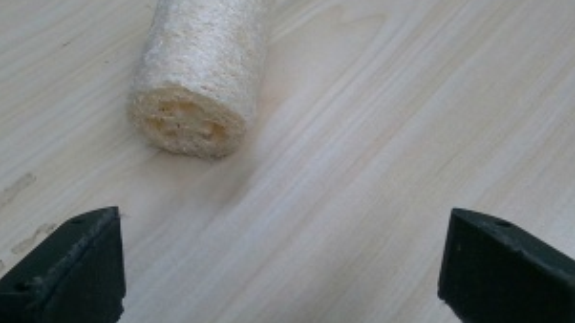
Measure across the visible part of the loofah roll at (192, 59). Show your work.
Actual size ≈ 4.5 cm
Endpoints: (144, 51), (263, 71)
Size in the image = √((263 − 144)² + (71 − 51)²) = 121 px
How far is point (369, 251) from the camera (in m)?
0.158
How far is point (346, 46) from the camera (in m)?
0.206
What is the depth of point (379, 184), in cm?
17.0
